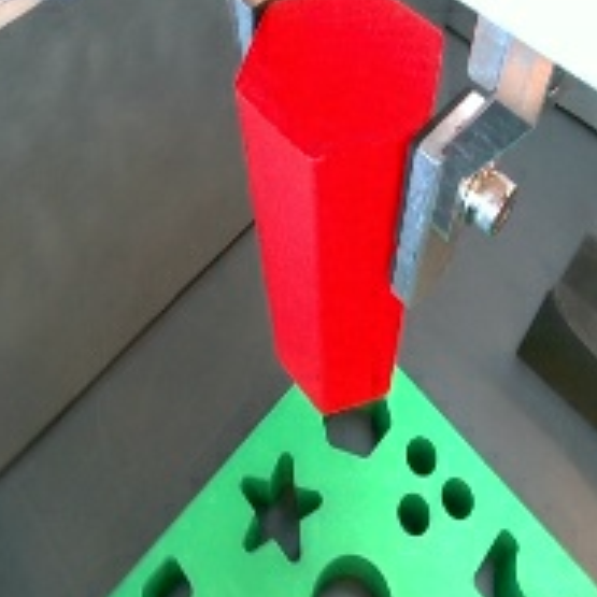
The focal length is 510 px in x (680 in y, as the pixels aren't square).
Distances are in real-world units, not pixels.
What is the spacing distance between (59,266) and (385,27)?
42.7 centimetres

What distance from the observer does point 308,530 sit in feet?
1.09

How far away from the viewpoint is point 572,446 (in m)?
0.40

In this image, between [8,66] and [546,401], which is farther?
[8,66]

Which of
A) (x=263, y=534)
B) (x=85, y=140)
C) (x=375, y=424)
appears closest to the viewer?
(x=263, y=534)

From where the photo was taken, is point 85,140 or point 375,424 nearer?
point 375,424

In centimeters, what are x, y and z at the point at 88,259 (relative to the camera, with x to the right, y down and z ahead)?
(-19.7, -2.7, 47.8)

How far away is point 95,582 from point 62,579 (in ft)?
0.08

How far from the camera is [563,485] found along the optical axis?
0.39m

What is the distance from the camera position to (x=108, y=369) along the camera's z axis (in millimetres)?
440

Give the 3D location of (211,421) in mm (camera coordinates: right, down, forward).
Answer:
(-72, 76, 418)

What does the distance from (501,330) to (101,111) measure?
455mm

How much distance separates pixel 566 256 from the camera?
0.48 metres

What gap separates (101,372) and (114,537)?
0.11 m

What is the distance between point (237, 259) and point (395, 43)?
37.1cm

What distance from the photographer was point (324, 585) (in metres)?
0.35

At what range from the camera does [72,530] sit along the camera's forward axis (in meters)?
0.38

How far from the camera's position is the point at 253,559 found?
32.5 cm

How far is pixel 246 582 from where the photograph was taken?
1.049ft

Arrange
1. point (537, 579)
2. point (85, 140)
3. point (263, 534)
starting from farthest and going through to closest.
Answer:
point (85, 140), point (263, 534), point (537, 579)

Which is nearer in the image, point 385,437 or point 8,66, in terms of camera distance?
point 385,437

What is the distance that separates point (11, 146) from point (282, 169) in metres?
0.53

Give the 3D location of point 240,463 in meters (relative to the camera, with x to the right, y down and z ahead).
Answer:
(-0.040, 0.086, 0.352)
